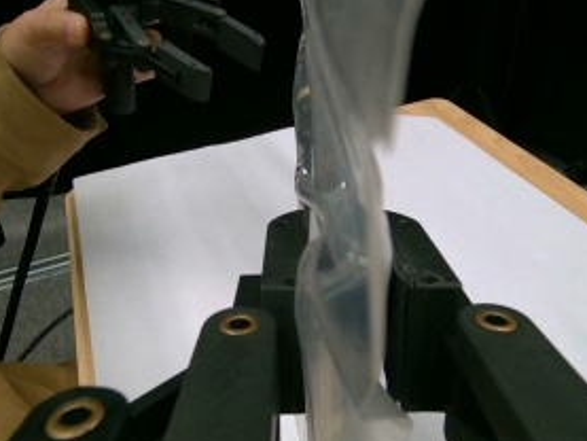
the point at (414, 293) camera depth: 7.7 cm
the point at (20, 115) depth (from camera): 36.6 cm
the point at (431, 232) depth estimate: 48.6 cm
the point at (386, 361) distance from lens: 8.7 cm
